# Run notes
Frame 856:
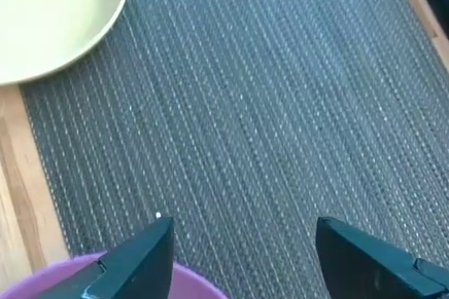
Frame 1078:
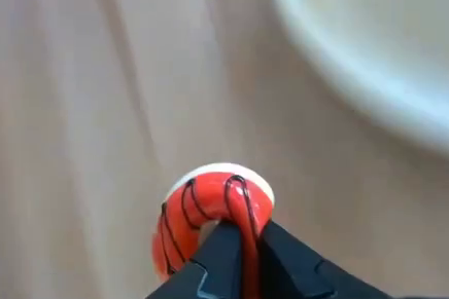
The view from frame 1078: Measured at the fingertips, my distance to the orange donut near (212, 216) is 2 centimeters.
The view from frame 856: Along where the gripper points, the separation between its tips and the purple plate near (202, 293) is 8 centimeters.
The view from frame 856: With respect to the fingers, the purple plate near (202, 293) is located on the left.
